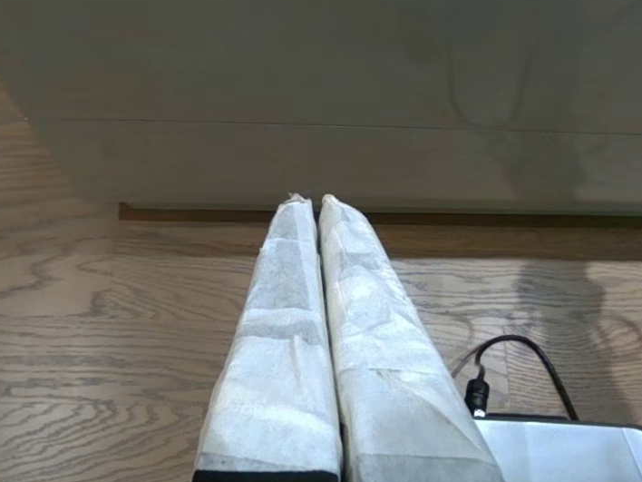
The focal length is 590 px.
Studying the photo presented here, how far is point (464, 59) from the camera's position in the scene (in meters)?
0.558

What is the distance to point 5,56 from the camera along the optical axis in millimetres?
524

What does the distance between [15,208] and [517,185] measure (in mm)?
821

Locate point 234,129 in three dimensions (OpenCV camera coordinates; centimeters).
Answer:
(-10.3, -13.1, 68.6)

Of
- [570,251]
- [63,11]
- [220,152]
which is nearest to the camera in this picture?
[63,11]

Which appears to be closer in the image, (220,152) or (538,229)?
(220,152)

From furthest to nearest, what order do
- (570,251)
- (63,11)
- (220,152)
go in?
(570,251) → (220,152) → (63,11)

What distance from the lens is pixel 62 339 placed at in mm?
939

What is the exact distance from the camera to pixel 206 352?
0.959m

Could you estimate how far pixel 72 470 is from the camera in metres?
0.895

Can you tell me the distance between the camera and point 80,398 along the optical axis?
3.025ft

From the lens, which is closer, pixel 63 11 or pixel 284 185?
pixel 63 11

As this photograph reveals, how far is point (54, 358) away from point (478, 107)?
749mm

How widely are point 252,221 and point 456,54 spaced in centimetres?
54.5

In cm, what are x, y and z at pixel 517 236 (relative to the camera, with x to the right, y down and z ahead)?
(33.2, -0.7, 104.3)

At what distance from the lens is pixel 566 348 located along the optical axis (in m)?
1.002

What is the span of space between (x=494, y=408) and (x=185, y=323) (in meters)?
0.519

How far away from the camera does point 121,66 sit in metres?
0.554

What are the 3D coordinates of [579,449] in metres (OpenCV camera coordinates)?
(0.291, 0.237, 0.690)

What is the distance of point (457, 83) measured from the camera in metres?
0.601

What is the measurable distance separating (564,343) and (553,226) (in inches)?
7.85

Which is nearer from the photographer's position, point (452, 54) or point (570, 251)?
point (452, 54)

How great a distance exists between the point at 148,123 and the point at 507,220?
0.650 metres
